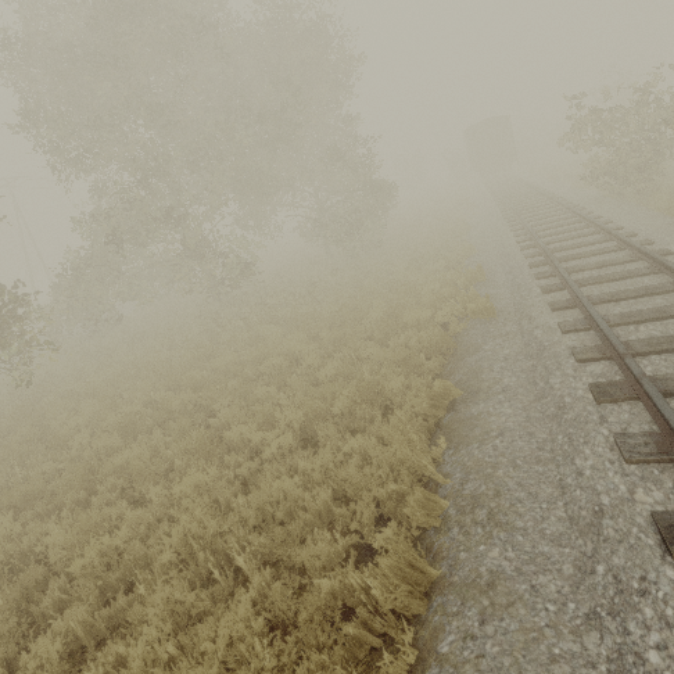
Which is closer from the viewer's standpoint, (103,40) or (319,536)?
(319,536)

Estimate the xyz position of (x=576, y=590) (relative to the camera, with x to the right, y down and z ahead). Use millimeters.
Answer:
(1725, 1810, 3482)

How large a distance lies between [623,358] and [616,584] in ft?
9.65

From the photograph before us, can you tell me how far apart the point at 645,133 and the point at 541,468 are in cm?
1555

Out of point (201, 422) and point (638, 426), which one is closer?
point (638, 426)

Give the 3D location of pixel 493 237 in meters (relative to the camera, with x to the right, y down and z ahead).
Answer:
(5.61, -3.64, 15.98)

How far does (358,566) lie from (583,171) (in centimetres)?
3036

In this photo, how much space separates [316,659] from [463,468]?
2351 millimetres

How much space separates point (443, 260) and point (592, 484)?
36.6 ft

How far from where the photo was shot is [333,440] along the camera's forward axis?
266 inches

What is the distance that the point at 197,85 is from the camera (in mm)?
18956

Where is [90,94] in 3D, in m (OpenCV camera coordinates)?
(-9.10, -8.96, 15.26)

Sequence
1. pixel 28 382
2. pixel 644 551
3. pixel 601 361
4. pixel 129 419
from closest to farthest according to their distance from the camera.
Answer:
pixel 644 551
pixel 601 361
pixel 129 419
pixel 28 382

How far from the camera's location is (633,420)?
15.6 feet

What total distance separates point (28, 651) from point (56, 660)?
3.70 ft

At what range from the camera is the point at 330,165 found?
1999 cm

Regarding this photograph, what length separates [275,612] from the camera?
448 centimetres

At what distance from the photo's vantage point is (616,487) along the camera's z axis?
402 centimetres

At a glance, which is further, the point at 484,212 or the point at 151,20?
the point at 484,212

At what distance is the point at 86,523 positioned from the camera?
19.5 ft

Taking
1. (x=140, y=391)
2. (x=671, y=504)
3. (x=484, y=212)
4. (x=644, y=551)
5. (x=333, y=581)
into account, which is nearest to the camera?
(x=644, y=551)

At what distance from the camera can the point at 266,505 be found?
5447mm
